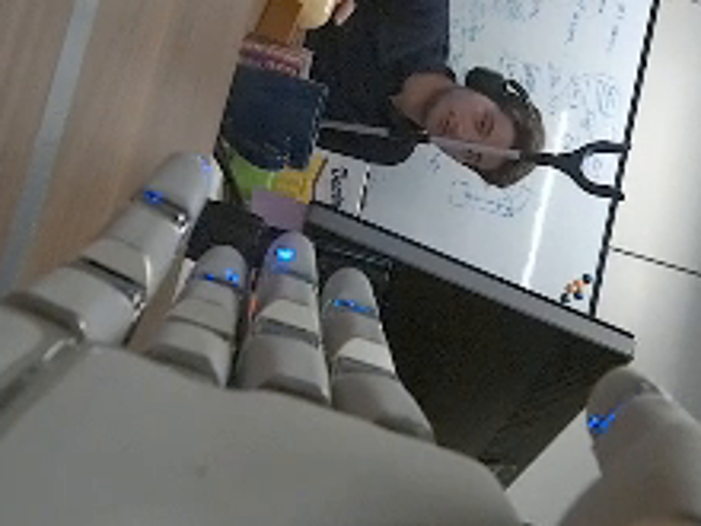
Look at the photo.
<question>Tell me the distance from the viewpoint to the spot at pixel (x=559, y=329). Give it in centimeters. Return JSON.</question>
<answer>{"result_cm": 77.2}</answer>
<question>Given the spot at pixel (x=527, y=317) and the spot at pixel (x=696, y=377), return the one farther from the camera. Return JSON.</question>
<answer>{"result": "spot at pixel (x=696, y=377)"}</answer>
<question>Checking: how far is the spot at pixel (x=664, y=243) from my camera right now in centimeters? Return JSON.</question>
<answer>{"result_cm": 292.5}</answer>
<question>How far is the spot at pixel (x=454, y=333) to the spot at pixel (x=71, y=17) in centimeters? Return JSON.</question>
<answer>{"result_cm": 62.3}</answer>
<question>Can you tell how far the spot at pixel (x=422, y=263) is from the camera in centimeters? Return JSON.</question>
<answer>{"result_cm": 78.2}</answer>
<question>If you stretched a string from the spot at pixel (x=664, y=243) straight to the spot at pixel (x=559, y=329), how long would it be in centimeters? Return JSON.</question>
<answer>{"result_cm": 244.4}</answer>
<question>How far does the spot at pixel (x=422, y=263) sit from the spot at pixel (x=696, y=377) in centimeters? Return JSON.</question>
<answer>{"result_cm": 257.8}</answer>
